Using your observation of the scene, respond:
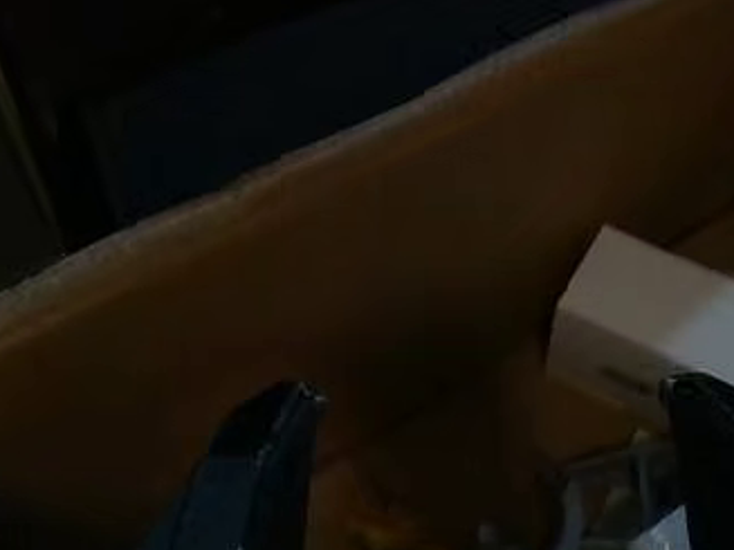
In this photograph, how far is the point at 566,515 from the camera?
31.9 centimetres

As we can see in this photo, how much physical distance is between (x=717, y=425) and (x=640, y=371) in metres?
0.252

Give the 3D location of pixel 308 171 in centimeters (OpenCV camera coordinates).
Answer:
(-1.3, -2.3, 21.1)

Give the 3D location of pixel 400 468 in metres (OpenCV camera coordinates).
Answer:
(0.013, 0.075, 0.355)

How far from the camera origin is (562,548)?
12.28 inches

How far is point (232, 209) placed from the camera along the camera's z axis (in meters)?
0.205

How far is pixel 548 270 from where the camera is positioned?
0.349 meters

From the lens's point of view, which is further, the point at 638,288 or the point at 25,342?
the point at 638,288

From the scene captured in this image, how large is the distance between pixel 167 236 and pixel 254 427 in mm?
114

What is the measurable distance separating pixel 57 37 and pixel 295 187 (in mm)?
156

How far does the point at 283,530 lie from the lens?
0.087 meters

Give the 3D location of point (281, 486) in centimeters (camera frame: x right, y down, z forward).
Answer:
(-0.8, 2.0, 8.7)

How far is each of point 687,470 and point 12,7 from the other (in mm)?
283

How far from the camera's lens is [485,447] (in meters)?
0.359

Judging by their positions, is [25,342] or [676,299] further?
[676,299]

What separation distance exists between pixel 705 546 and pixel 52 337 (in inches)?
5.62

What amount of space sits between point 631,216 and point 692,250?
0.212ft

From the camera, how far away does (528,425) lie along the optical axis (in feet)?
1.194

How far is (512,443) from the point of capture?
360 mm

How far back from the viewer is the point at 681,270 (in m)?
0.338

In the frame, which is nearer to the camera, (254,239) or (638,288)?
(254,239)
